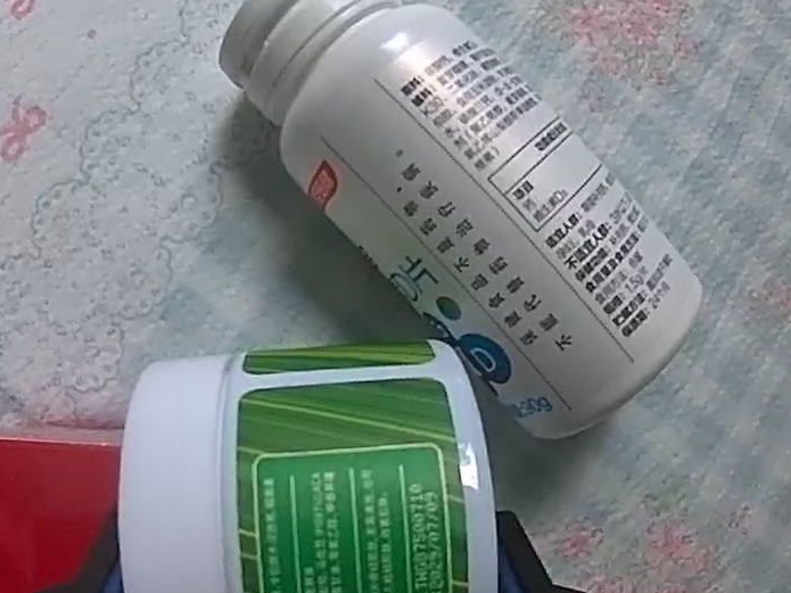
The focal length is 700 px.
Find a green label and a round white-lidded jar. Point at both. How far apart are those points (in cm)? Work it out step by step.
Green label: at (353, 540), depth ≈ 9.6 cm
Round white-lidded jar: at (303, 499), depth ≈ 9.7 cm
Gap across the image ≈ 0.9 cm
Depth gap = 9.7 - 9.6 = 0.1 cm
Total distance = √(gap across the image² + depth gap²) = √(0.9² + 0.1²) = 0.9 cm
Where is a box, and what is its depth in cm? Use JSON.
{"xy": [36, 494], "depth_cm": 12.0}
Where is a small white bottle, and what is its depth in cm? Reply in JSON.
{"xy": [492, 216], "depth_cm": 11.6}
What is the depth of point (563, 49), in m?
0.160
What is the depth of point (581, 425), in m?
0.125
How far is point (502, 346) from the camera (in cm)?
12.5
